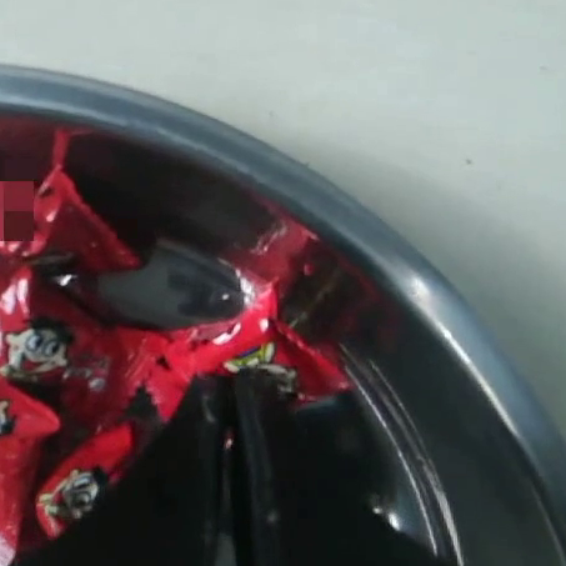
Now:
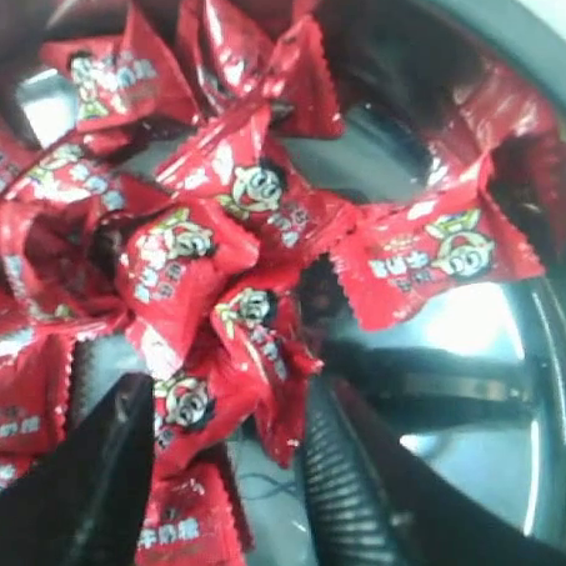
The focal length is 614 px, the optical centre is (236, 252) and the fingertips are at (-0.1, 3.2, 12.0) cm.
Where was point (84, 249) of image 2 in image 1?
out of view
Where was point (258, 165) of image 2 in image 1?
[29, 327]
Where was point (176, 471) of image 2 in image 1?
out of view
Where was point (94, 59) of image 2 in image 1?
out of view
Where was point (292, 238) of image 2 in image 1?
[100, 383]
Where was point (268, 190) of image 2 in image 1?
[49, 349]
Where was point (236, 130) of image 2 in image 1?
out of view
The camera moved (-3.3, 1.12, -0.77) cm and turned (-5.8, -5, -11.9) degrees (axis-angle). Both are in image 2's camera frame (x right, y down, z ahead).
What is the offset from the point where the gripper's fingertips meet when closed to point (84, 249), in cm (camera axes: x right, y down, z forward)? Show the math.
Same point in image 1: out of view, so can't triangulate
Estimated depth ≈ 14.2 cm
Right of the camera = (x - centre x) * depth / focal length = (84 - 236) * 14.2 / 614 = -3.5 cm
Down from the camera = (y - centre y) * depth / focal length = (249 - 252) * 14.2 / 614 = -0.1 cm
Offset = (right, down, depth) - fingertips = (-3.5, -0.1, 14.2) - (-0.1, 3.2, 12.0) = (-3.4, -3.3, 2.2) cm
Between the fingers? no
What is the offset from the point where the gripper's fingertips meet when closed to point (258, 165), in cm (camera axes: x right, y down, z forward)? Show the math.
Same point in image 1: (29, 327)
Lens distortion: small
Without the rotation = (29, 327) rotated by (5.8, 5, 11.9) degrees = (83, 226)
Parallax in x = 83 - 258 = -175 px
Pixels from centre = 83 - 236 = -153 px
Depth = (focal length * move right - pixels from centre * move ahead) / parallax = (614 * (-3.3) - (-153) * (-0.77)) / (-175) = (-2026.2 - 117.81) / (-175) = -2144.01 / (-175) = 12.3 cm
Right of the camera = (x - centre x) * depth / focal length = (258 - 236) * 12.3 / 614 = 0.4 cm
Down from the camera = (y - centre y) * depth / focal length = (165 - 252) * 12.3 / 614 = -1.7 cm
Offset = (right, down, depth) - fingertips = (0.4, -1.7, 12.3) - (-0.1, 3.2, 12.0) = (0.5, -4.9, 0.3) cm
Between the fingers? no
